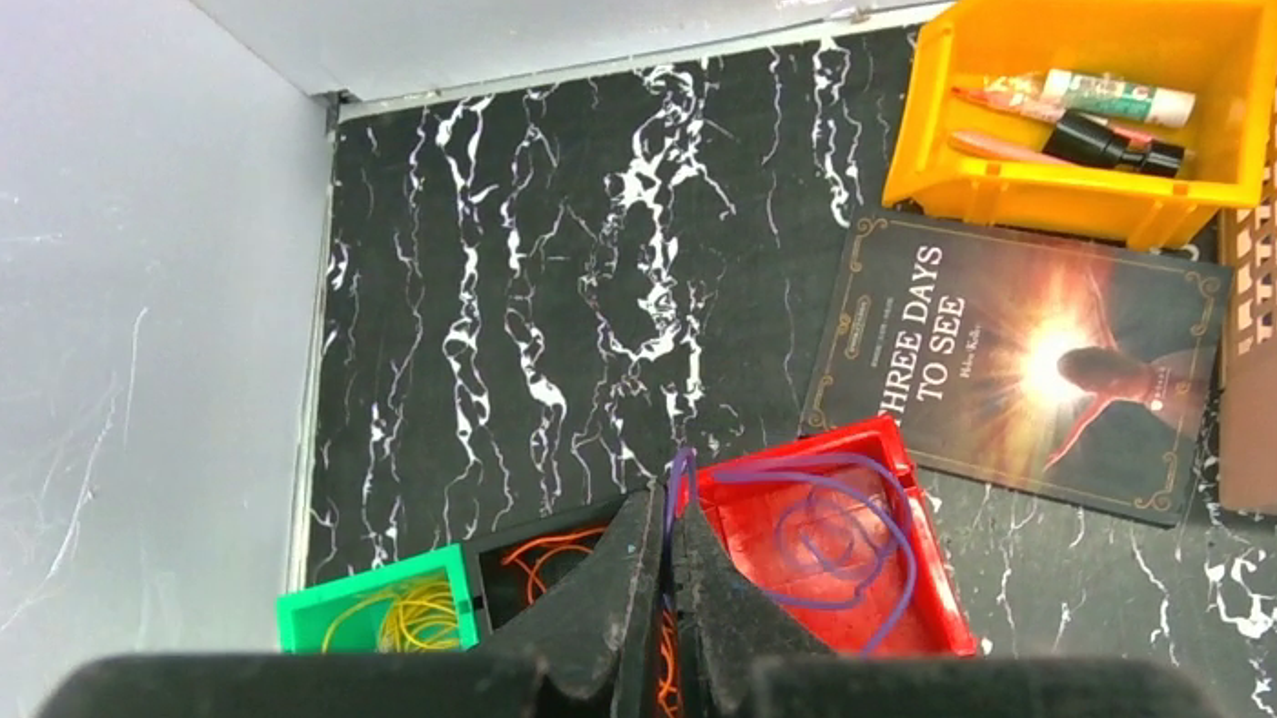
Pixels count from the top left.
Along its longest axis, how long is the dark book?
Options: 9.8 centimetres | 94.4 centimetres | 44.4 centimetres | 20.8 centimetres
20.8 centimetres
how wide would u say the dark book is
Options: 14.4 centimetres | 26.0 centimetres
14.4 centimetres
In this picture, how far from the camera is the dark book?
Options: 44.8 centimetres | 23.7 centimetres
44.8 centimetres
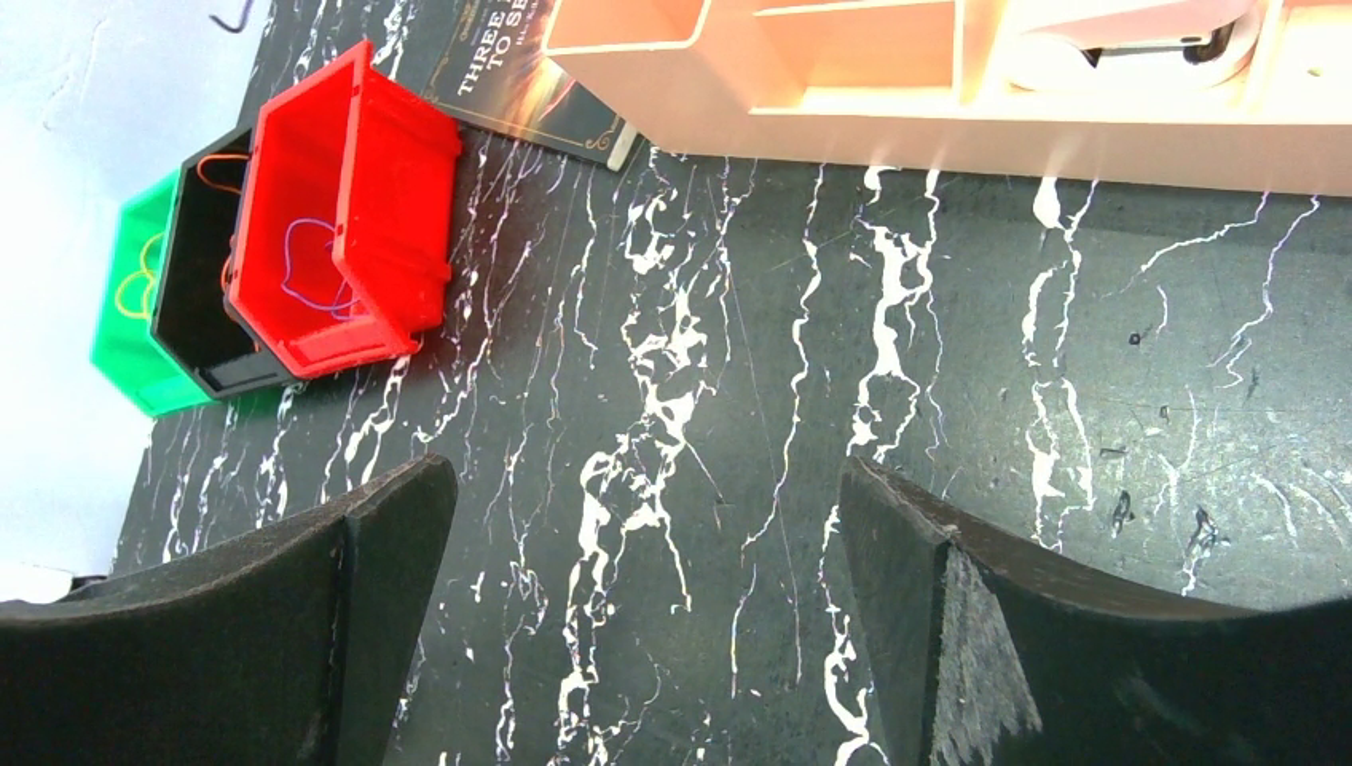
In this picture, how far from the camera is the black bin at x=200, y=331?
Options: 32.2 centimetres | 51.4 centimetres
51.4 centimetres
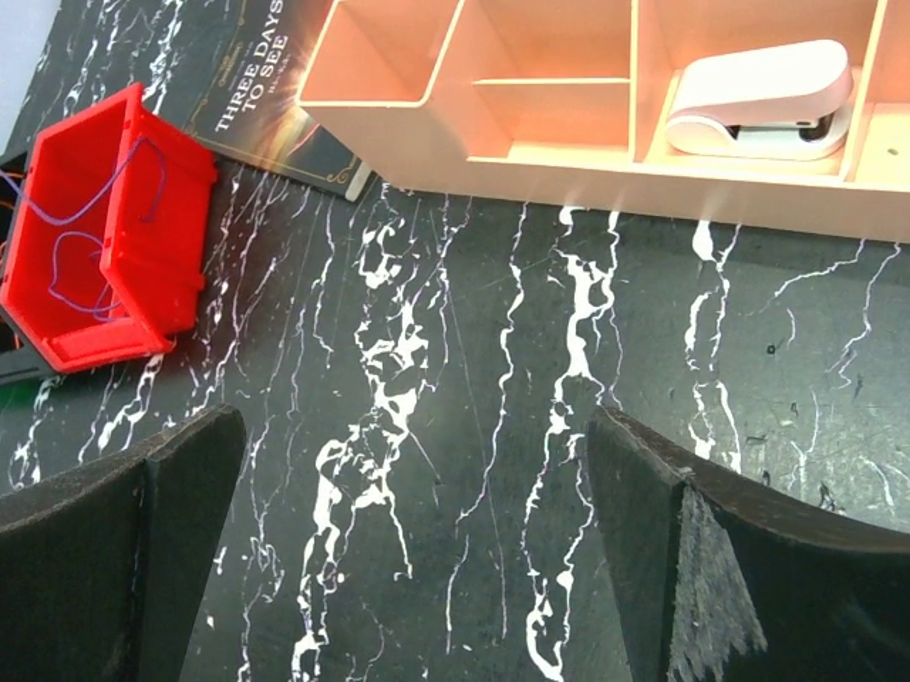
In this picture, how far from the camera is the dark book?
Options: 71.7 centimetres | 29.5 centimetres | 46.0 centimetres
46.0 centimetres
